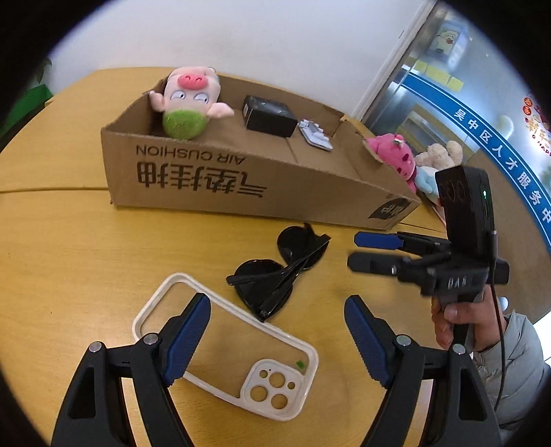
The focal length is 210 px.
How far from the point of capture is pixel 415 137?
30.79 inches

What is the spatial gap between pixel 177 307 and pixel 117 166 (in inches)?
5.35

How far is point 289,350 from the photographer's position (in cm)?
17.1

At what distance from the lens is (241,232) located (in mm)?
230

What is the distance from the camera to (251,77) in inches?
28.77

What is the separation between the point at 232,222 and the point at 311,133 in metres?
0.327

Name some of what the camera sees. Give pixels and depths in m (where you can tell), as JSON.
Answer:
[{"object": "pig plush", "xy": [188, 103], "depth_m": 0.235}, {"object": "yellow table", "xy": [69, 275]}, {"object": "black box", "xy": [269, 117], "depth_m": 0.362}, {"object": "pink plush", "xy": [396, 155], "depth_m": 0.501}, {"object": "clear phone case", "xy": [227, 347]}, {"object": "long cardboard box", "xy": [241, 182], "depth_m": 0.197}]

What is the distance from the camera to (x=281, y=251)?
23.3 cm

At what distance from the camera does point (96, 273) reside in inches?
5.42

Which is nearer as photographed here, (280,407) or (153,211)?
(280,407)

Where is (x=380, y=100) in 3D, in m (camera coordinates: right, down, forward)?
(0.562, -0.751, 0.877)

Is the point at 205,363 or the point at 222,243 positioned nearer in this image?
the point at 205,363

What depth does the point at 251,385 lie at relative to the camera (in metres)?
0.139

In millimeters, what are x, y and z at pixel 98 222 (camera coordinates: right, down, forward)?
(-187, -15, 162)

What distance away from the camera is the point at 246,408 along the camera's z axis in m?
0.124

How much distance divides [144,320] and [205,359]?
5.9cm

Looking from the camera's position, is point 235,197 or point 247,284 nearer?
point 247,284

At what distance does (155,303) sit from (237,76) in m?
0.928
